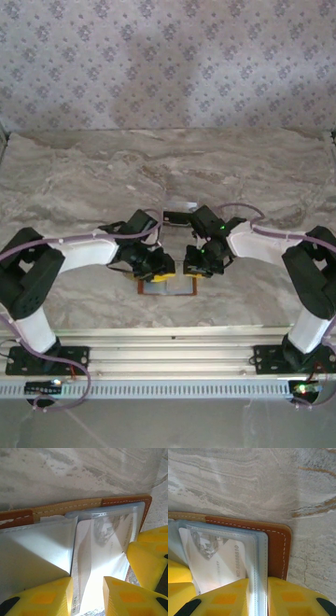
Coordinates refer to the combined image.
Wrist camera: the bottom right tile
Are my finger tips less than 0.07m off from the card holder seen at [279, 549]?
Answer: Yep
